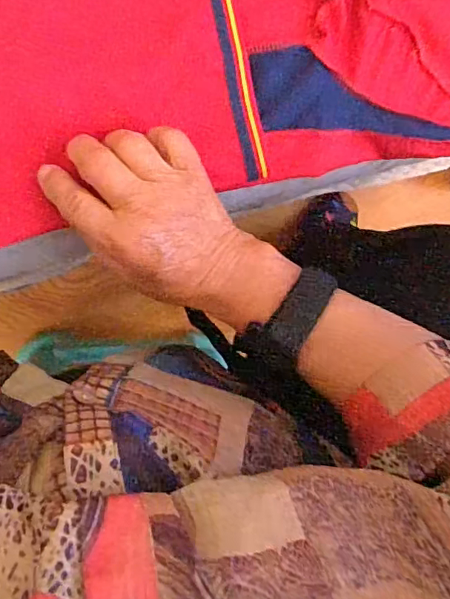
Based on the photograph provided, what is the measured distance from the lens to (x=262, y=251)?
12.70 inches

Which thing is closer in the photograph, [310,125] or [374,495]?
[374,495]

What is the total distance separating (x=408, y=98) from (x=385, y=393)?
0.670 feet

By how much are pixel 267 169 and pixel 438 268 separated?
0.166m

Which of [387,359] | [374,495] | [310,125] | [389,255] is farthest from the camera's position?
[389,255]

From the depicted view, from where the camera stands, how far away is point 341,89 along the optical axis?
345 mm

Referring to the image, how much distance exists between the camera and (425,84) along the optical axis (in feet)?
1.177

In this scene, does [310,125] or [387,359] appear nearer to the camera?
[387,359]

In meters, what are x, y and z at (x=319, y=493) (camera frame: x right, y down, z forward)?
(0.044, 0.087, 0.258)

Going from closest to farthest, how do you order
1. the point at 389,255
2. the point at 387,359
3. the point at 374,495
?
the point at 374,495, the point at 387,359, the point at 389,255

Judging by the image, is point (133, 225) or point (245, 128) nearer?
point (133, 225)

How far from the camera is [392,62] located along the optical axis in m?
0.346

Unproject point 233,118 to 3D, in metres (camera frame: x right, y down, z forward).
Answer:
(0.006, -0.122, 0.335)

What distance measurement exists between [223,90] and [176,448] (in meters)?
0.221

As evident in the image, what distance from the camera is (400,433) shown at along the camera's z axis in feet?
0.987

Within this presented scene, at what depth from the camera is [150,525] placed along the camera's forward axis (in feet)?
0.728

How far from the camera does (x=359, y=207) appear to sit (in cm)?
75.8

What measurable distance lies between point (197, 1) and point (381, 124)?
153mm

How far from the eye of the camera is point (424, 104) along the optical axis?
36.4cm

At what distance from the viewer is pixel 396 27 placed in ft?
1.099

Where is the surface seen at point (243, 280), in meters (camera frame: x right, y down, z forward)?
(0.011, -0.014, 0.322)

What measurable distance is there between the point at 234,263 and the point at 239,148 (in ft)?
0.265

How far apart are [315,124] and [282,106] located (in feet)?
0.088
